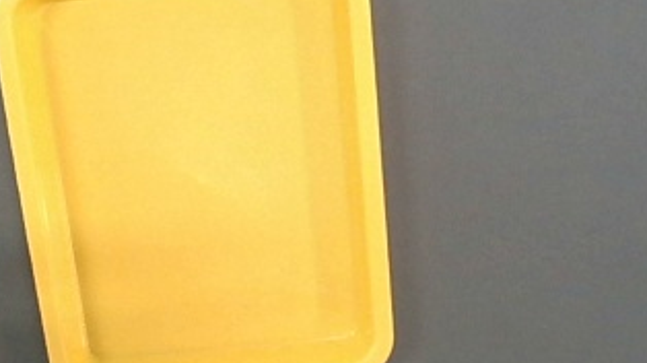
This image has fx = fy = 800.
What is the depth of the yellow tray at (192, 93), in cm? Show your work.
Physical size ≈ 26.3 cm
Opposite edges: (21, 192), (380, 156)
Size in pixels = √((380 − 21)² + (192 − 156)²) = 361 px
Distance = focal length × physical size ÷ size in pixels = 800 × 26.3 ÷ 361 = 58.3 cm
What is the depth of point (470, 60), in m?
0.589
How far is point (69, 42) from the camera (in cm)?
58.6
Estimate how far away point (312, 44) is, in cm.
58.7
